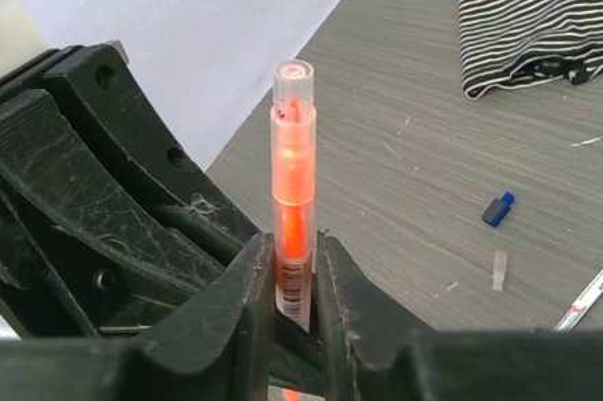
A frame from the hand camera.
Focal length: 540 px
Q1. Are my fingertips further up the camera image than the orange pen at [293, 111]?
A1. No.

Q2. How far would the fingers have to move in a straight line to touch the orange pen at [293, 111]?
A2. The orange pen at [293, 111] is 5.0 cm away.

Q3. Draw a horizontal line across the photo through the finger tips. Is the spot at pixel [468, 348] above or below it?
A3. The spot at pixel [468, 348] appears below the finger tips in the photo.

